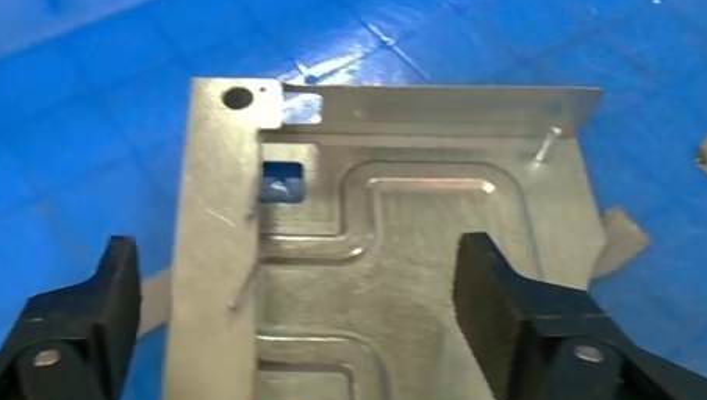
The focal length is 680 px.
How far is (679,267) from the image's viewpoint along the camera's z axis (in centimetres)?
24.4

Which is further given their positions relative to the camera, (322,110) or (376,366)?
(322,110)

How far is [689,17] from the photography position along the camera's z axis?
1.064 feet

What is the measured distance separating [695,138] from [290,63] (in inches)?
6.24

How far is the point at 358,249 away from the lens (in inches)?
8.28

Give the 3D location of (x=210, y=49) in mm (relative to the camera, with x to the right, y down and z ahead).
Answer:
(-61, -64, 285)

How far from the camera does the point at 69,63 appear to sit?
272 mm

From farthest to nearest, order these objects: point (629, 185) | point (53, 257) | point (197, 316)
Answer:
1. point (629, 185)
2. point (53, 257)
3. point (197, 316)

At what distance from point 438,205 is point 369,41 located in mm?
100

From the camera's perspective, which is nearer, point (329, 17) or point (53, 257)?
point (53, 257)

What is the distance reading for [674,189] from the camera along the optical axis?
0.264 m

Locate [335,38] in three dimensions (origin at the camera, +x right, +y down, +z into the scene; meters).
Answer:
(-0.009, -0.069, 0.295)

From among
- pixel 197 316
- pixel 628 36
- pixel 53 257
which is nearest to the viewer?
pixel 197 316

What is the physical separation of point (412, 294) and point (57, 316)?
0.367ft

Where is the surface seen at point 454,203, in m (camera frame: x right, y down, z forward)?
(0.031, 0.002, 0.228)

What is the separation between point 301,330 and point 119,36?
164 mm

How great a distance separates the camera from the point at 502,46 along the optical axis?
0.302 m

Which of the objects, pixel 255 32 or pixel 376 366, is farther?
pixel 255 32

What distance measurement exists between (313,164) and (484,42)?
0.113 metres

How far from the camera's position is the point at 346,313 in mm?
199

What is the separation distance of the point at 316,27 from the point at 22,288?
165 mm

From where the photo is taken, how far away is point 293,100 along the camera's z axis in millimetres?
233

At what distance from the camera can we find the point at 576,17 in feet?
1.040
